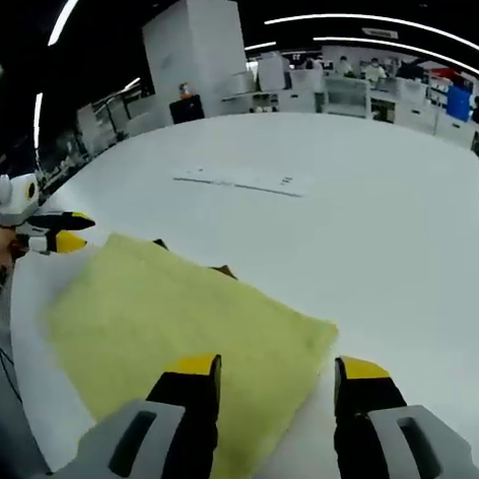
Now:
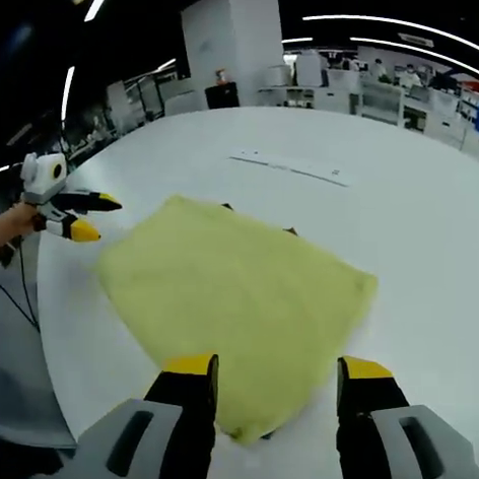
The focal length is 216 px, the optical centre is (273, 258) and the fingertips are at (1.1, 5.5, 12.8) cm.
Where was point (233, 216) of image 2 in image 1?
[165, 256]
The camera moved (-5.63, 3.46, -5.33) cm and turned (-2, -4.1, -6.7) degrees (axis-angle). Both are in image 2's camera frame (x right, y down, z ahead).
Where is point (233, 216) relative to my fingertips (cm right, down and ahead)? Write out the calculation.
Match in image 1: (165, 256)
Lens distortion: too large to triangulate
Depth ≈ 30.3 cm
Right of the camera ≈ -5.7 cm
Down from the camera ≈ -6.1 cm
Offset = (right, down, depth) − fingertips = (-5.7, -6.1, 30.3) − (1.1, 5.5, 12.8) = (-6.8, -11.6, 17.5) cm
Between the fingers? no
